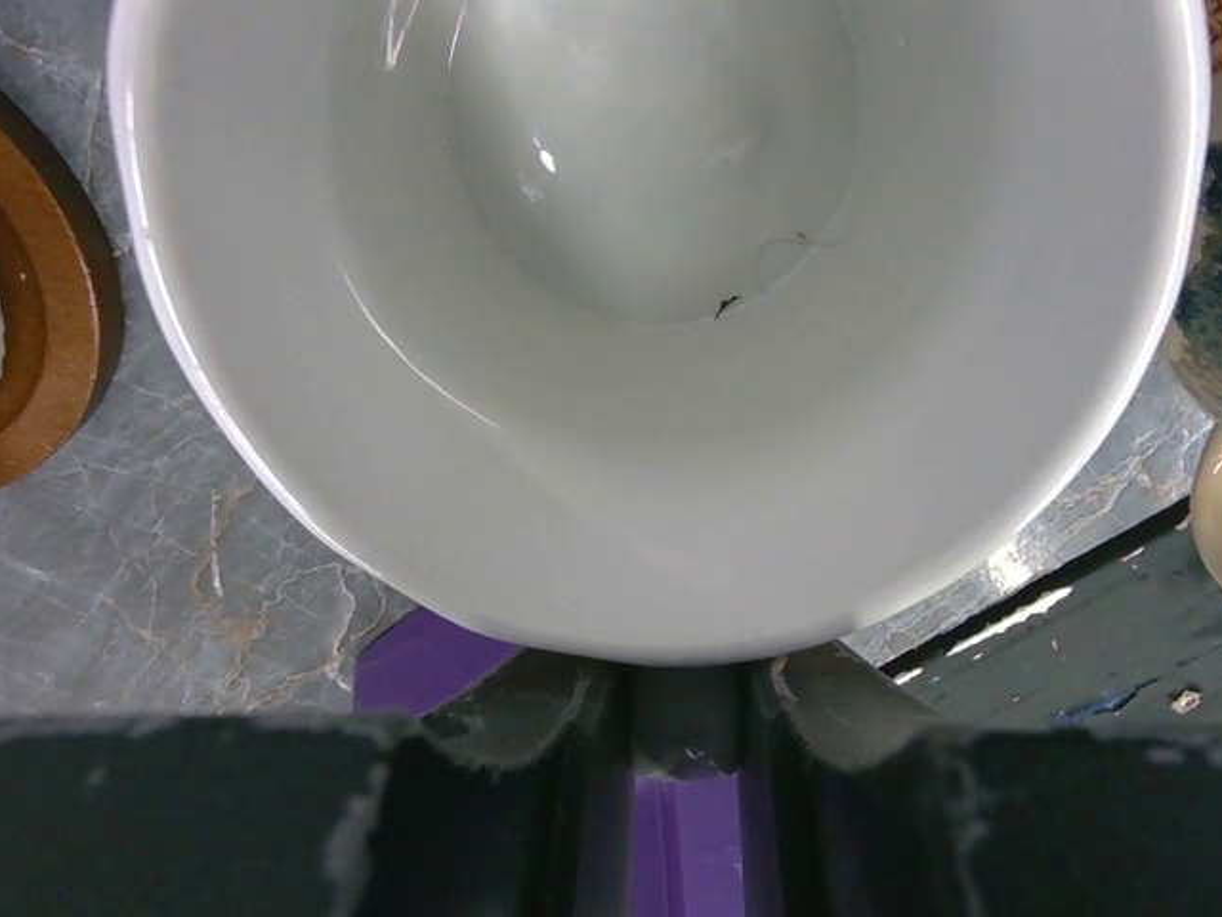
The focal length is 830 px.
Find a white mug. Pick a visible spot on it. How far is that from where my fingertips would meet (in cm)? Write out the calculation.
Where the fingertips would meet: pixel (685, 564), depth ≈ 14.9 cm
White mug: pixel (657, 287), depth ≈ 16.3 cm
Ahead = object depth - fingertip depth = 16.3 - 14.9 = 1.4 cm
Right of the fingertips ≈ -0.6 cm
Down from the fingertips ≈ -5.3 cm
Distance = √(ahead² + right² + down²) = √(1.4² + (-0.6)² + (-5.3)²) = 5.5 cm
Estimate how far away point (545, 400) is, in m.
0.128
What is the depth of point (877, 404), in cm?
11.7
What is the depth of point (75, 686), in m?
0.229
